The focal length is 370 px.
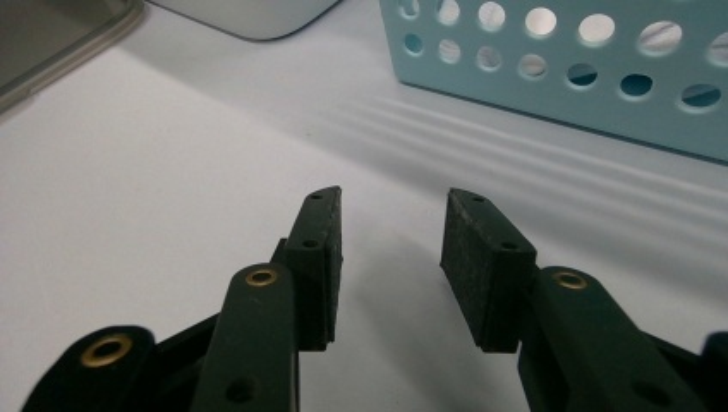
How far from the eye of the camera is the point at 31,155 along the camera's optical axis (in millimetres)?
195

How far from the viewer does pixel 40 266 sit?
0.150 meters

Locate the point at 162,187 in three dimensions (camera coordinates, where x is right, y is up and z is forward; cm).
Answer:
(-8.7, 0.8, 16.0)

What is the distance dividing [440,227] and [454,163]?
0.088 feet

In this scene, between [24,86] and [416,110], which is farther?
[24,86]

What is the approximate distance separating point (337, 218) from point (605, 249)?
0.079m

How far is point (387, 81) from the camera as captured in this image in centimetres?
16.9

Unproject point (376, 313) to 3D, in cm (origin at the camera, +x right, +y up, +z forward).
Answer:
(0.4, -3.2, 11.1)

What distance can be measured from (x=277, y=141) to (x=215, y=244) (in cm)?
5.1

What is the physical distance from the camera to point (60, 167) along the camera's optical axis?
184 mm

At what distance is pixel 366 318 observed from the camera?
0.111m

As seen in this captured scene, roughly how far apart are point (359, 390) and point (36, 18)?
0.382 m

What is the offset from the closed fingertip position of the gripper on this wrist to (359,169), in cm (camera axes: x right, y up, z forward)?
(-1.0, 2.1, 3.1)

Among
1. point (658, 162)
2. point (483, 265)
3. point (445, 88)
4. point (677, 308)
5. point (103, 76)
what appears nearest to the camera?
point (483, 265)

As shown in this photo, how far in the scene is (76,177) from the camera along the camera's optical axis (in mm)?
177

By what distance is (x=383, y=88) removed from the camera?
0.548 feet

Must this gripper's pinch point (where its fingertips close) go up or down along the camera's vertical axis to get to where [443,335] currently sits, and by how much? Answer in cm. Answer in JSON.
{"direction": "down", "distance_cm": 3.0}

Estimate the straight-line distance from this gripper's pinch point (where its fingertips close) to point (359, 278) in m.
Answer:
0.020

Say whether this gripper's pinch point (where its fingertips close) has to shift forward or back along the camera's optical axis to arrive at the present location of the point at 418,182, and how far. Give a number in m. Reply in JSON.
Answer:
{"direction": "forward", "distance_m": 0.022}

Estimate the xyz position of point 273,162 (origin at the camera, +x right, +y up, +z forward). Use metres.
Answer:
(-0.037, 0.018, 0.155)

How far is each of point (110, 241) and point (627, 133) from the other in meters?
0.194

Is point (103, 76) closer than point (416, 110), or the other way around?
point (416, 110)

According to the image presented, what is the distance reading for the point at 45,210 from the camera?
168mm

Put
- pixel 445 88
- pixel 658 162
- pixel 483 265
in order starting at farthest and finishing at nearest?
pixel 445 88 → pixel 658 162 → pixel 483 265

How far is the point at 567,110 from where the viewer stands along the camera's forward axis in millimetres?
127

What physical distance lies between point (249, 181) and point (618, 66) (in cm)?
13.1

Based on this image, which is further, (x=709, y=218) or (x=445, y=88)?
(x=445, y=88)
